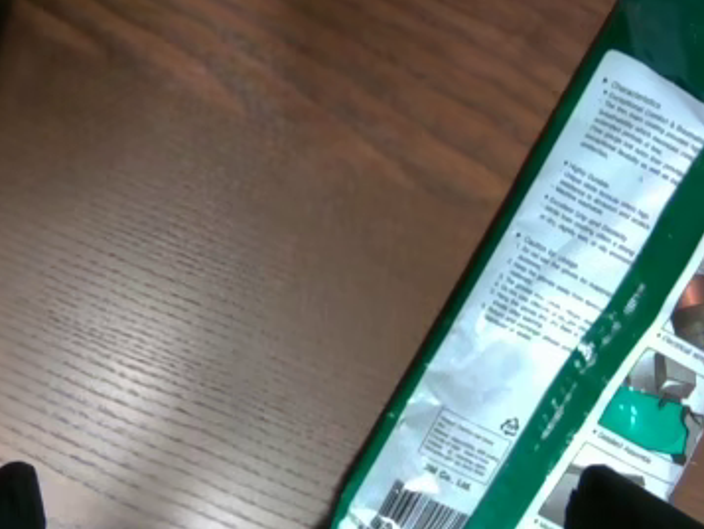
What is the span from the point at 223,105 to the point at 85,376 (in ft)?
0.42

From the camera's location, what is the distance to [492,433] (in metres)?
0.28

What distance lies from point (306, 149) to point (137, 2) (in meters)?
0.09

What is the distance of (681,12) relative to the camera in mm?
264

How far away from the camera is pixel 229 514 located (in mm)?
286

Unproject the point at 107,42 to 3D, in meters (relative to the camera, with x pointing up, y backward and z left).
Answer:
(0.086, -0.241, 0.095)

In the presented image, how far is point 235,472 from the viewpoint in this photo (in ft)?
0.93

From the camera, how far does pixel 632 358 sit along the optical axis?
27.4 centimetres

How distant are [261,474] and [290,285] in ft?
0.29

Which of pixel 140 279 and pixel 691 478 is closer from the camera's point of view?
pixel 140 279

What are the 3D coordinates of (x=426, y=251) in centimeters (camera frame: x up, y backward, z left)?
(0.5, -27.3, -3.1)

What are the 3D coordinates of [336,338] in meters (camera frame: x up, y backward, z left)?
(-0.032, -0.276, 0.007)

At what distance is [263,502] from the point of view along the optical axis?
287 millimetres

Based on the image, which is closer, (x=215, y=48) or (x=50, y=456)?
(x=215, y=48)

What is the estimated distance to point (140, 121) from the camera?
0.25 meters

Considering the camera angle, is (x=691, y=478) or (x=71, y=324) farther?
(x=691, y=478)

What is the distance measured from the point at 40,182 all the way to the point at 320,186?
11.3 centimetres

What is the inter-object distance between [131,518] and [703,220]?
0.28m

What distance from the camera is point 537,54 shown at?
26.3 cm

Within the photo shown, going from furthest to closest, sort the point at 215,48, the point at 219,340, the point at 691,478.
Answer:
the point at 691,478 → the point at 219,340 → the point at 215,48

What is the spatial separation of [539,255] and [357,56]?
109mm

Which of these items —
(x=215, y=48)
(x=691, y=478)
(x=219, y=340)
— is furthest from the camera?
(x=691, y=478)

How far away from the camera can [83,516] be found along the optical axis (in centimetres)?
27.8
